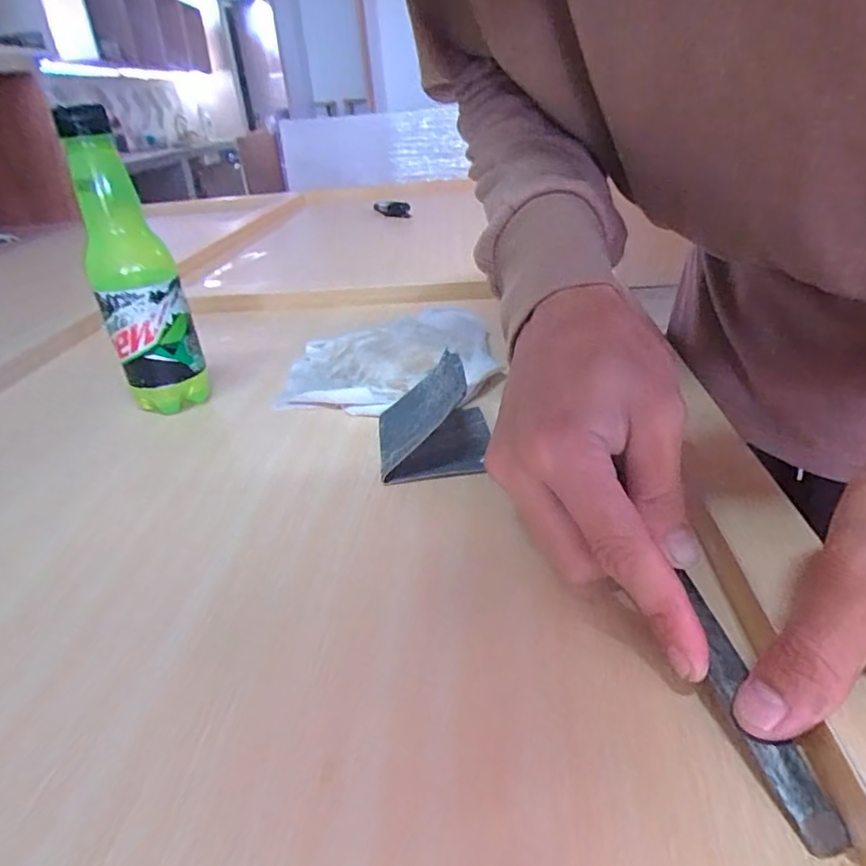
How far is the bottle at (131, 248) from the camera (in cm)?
38.9
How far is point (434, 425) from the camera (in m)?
0.321
